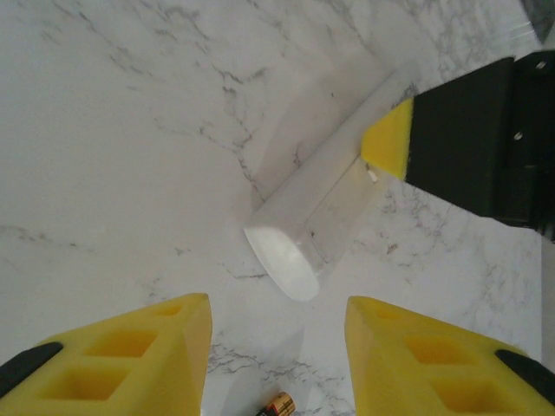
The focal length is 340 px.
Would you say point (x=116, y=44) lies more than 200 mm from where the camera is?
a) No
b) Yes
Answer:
a
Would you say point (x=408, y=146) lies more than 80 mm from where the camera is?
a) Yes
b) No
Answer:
a
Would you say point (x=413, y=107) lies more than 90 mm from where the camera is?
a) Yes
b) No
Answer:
a
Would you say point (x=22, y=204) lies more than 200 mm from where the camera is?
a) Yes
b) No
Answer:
b
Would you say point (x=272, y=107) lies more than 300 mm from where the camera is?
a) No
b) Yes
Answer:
a
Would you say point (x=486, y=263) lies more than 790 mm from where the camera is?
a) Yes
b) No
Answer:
b
